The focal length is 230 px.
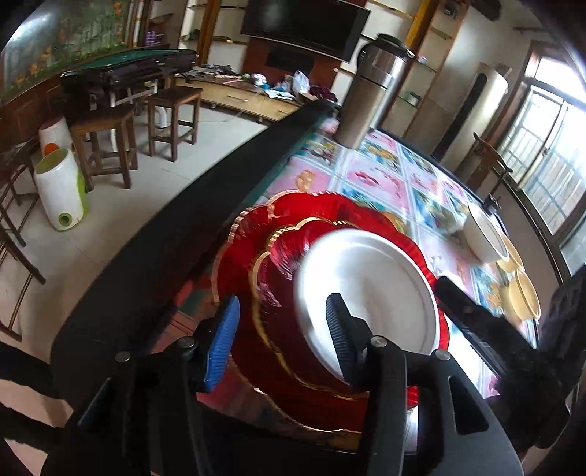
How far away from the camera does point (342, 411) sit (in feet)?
0.334

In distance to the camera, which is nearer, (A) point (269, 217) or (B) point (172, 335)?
(B) point (172, 335)

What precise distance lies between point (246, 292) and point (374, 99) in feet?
1.365

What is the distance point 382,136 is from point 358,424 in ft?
2.289

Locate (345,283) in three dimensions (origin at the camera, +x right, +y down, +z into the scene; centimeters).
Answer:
(5.2, 3.5, 17.6)

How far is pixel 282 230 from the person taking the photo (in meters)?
0.178

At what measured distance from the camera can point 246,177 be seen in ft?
0.873

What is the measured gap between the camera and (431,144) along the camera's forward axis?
184.2 cm

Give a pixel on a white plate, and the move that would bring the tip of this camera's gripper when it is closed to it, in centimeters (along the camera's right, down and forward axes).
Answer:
[370, 289], offset (7.6, 0.7, 4.7)

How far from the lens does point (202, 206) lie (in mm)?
220

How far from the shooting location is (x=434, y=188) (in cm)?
46.2

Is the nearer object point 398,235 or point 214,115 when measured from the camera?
point 398,235

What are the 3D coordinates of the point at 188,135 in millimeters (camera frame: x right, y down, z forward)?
(-704, -798, 1486)

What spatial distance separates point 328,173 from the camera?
32.9 centimetres

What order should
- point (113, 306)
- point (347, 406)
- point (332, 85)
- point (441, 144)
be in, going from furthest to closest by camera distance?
point (332, 85)
point (441, 144)
point (113, 306)
point (347, 406)

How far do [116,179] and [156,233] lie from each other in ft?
4.676

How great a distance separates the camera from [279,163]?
30.6cm

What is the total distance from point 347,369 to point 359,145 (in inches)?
18.40
